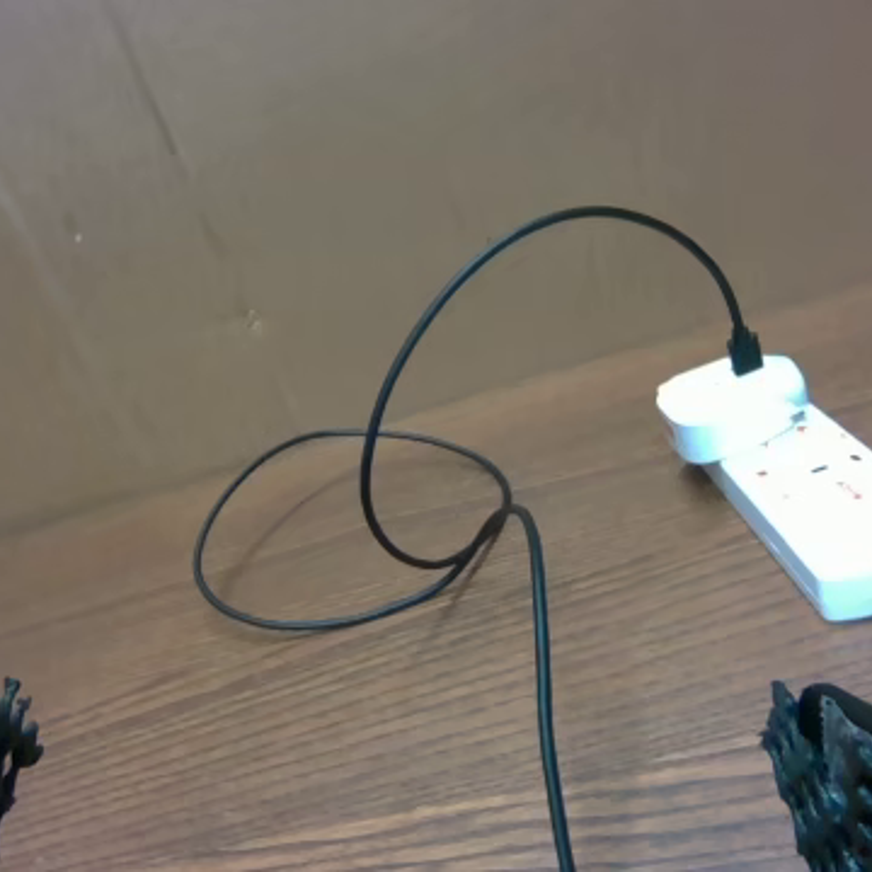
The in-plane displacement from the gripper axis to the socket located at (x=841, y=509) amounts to 18.3 cm right and 9.8 cm down.
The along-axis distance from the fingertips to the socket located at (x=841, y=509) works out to 22.0 cm.
